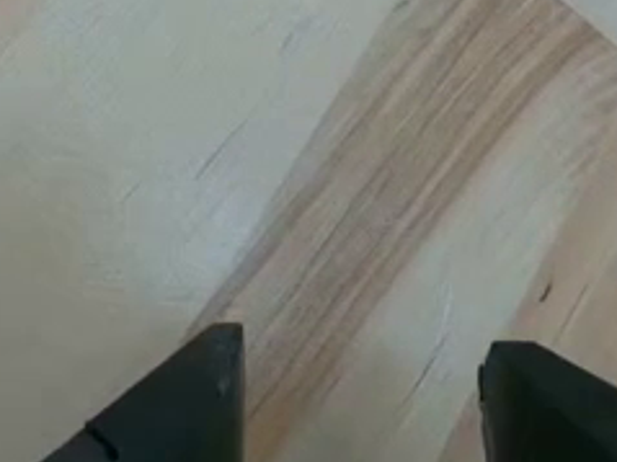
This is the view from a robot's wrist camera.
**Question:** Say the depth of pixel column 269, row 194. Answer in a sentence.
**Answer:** Along the camera's viewing axis, pixel column 269, row 194 is 12.4 cm out.

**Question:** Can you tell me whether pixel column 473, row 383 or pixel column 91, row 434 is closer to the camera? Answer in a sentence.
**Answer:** Weighing pixel column 473, row 383 against pixel column 91, row 434 for camera distance, the nearer is pixel column 91, row 434.

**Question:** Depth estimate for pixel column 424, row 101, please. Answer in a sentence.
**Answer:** By my estimate, pixel column 424, row 101 is 13.3 cm from the camera.

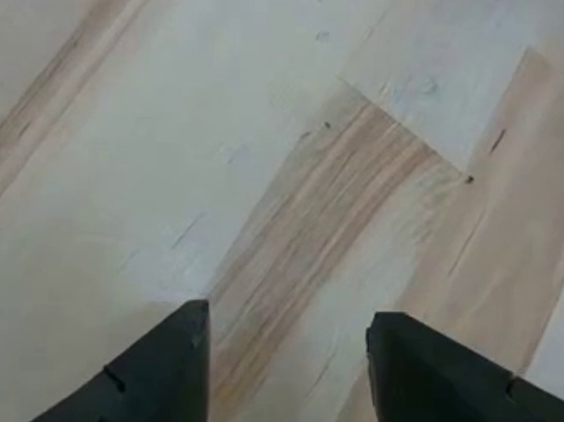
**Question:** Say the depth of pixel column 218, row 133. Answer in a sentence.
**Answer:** Along the camera's viewing axis, pixel column 218, row 133 is 13.2 cm out.

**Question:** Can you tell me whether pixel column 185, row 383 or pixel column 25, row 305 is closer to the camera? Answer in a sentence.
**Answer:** Weighing pixel column 185, row 383 against pixel column 25, row 305 for camera distance, the nearer is pixel column 185, row 383.

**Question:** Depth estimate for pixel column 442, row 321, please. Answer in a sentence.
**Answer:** By my estimate, pixel column 442, row 321 is 14.6 cm from the camera.

